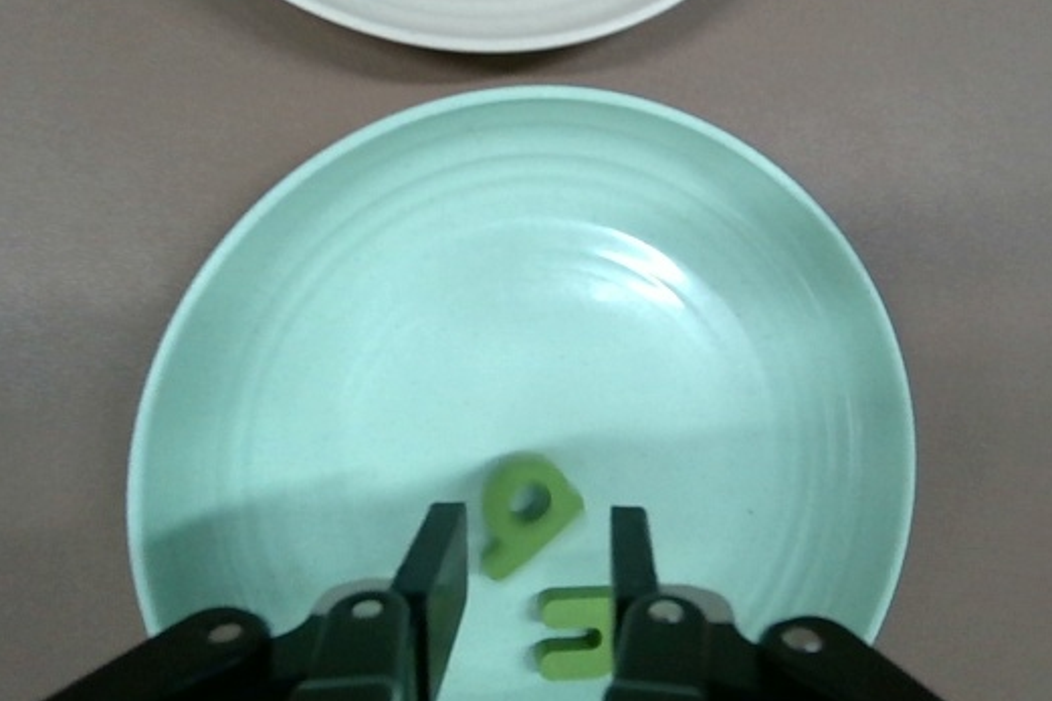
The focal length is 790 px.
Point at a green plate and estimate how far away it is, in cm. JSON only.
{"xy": [564, 273], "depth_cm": 21.6}
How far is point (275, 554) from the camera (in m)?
0.198
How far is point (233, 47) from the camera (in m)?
0.204
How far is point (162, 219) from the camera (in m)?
0.201
